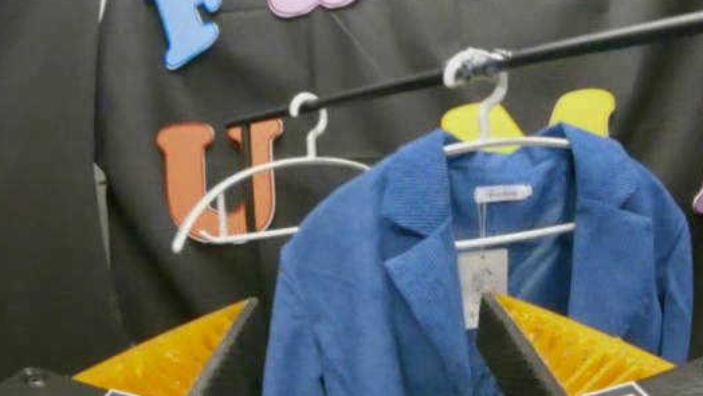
Q1. Say which is more distant from the camera: the rail at pixel (x=655, y=28) or the spot at pixel (x=695, y=46).
A) the spot at pixel (x=695, y=46) B) the rail at pixel (x=655, y=28)
A1. A

Q2. Is it the spot at pixel (x=144, y=15) or the jacket at pixel (x=440, y=324) that's closer to the camera?
A) the spot at pixel (x=144, y=15) B) the jacket at pixel (x=440, y=324)
A2. B

Q3. Compared to the spot at pixel (x=313, y=337), how much farther from the lens is the spot at pixel (x=672, y=114)?
A) 425 mm B) 242 mm
A3. B

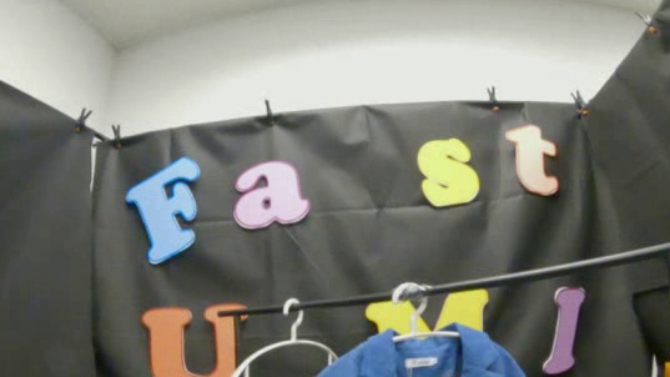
Q4. Say which is more distant from the camera: the black rail at pixel (x=502, y=280) or the spot at pixel (x=525, y=262).
A) the black rail at pixel (x=502, y=280) B) the spot at pixel (x=525, y=262)
A4. B

Q5. Is it the spot at pixel (x=146, y=64) or the spot at pixel (x=463, y=106) that's closer to the camera?
A) the spot at pixel (x=146, y=64) B) the spot at pixel (x=463, y=106)
A5. B

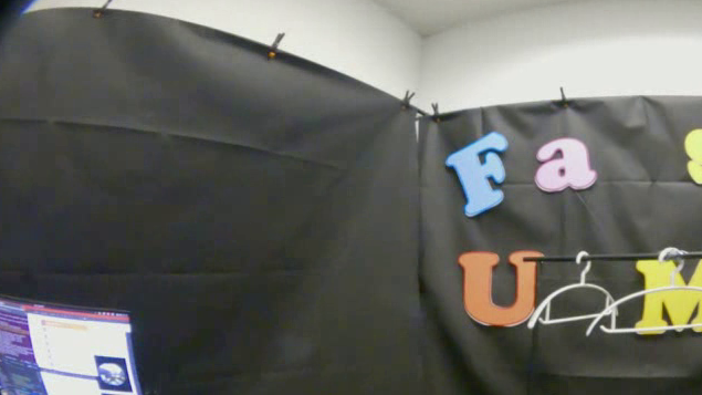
Q6. Say which is more distant from the camera: the spot at pixel (x=418, y=391) or the spot at pixel (x=280, y=325).
A) the spot at pixel (x=280, y=325) B) the spot at pixel (x=418, y=391)
A6. B

Q7. Is it the spot at pixel (x=384, y=177) or the spot at pixel (x=341, y=345) that's closer to the camera?
A) the spot at pixel (x=341, y=345) B) the spot at pixel (x=384, y=177)
A7. A

